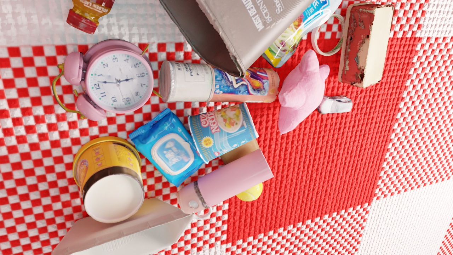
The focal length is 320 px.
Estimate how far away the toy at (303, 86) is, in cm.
65.8
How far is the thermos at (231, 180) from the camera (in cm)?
67.3
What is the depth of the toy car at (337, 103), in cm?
76.1
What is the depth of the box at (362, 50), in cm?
68.9
